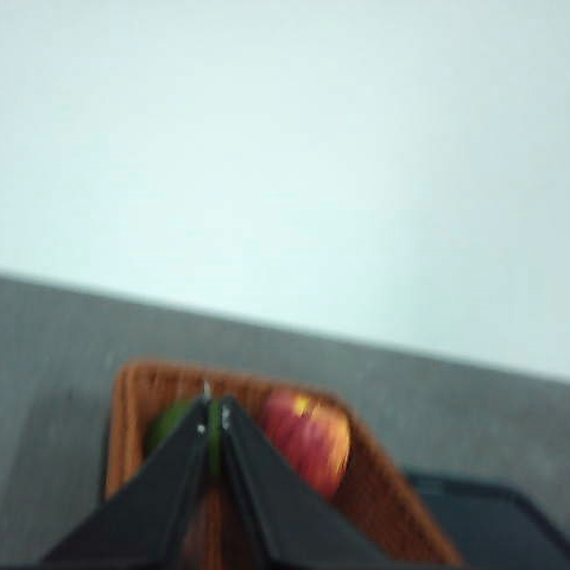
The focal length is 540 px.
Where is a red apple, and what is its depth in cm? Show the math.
Position in the image: (308, 430)
Edges: (271, 394), (345, 468)
Apparent size = sqrt((345 - 271)^2 + (468 - 394)^2) = 105 px
Physical size ≈ 7.1 cm
Depth = focal length * physical size / apparent size = 540 * 7.1 / 105 = 36.5 cm
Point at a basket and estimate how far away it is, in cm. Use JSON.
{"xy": [374, 498], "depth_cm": 36.5}
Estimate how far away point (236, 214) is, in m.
0.745
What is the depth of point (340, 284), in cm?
80.4
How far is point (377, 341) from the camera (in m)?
0.846
